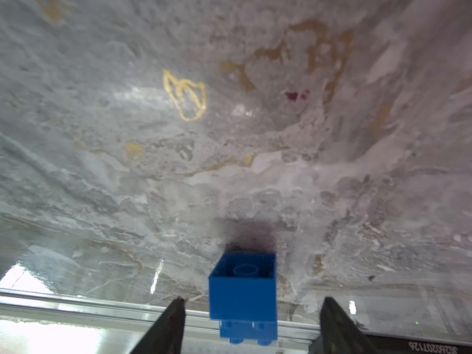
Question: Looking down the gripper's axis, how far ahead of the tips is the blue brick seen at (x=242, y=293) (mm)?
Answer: 11

